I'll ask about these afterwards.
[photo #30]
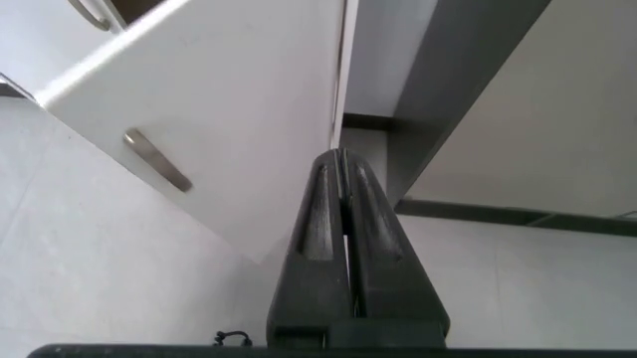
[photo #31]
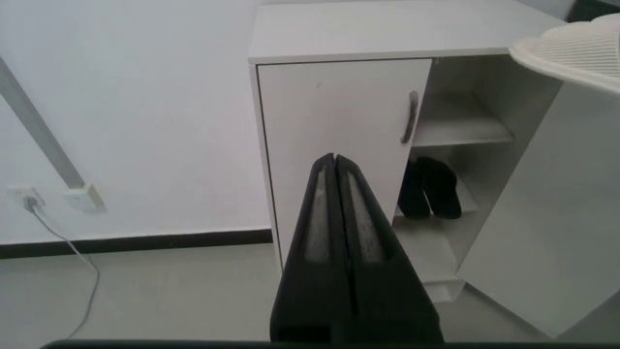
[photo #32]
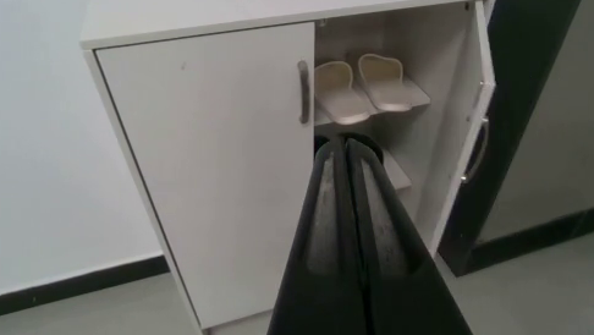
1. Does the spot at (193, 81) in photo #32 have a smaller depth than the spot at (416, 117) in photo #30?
yes
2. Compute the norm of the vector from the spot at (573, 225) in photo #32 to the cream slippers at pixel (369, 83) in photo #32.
78.8 cm
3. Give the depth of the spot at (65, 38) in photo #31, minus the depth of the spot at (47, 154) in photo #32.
-13.0 cm
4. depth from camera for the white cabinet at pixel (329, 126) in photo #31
45.6 cm
